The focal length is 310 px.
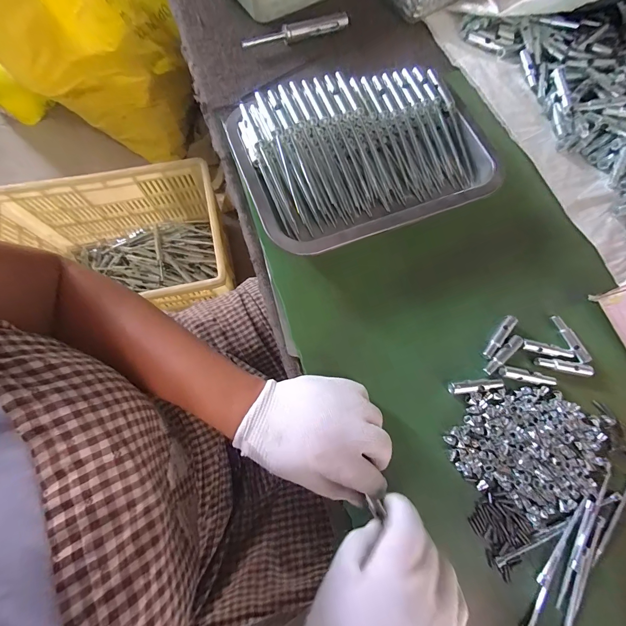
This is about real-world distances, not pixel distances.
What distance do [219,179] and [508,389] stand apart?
98.9 cm

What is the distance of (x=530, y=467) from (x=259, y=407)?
0.806ft

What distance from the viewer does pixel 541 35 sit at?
1.374 ft

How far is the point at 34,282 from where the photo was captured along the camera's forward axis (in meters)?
0.248

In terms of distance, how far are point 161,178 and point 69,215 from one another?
0.267 m

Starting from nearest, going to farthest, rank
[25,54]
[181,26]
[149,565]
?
[149,565] → [181,26] → [25,54]

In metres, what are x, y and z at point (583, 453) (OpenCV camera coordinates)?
(0.248, 0.129, 0.286)

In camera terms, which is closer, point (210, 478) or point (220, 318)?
point (210, 478)

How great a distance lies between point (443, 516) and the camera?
27.2 centimetres

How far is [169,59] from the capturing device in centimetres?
86.2

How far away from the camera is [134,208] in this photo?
824 millimetres

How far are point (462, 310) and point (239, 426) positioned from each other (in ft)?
0.790

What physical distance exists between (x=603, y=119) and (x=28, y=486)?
62.9 centimetres

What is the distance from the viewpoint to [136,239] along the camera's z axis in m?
0.880

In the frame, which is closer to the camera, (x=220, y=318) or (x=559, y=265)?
(x=559, y=265)

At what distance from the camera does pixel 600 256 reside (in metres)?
0.343

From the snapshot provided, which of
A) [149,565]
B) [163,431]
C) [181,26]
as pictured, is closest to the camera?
[149,565]

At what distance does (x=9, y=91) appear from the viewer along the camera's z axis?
975 millimetres

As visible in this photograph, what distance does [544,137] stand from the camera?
0.382 meters

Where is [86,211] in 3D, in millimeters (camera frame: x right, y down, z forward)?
(-572, -258, 792)

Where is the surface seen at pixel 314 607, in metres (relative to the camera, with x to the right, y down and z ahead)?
(0.001, 0.189, 0.201)

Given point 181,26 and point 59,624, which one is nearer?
point 59,624

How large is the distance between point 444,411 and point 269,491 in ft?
0.845
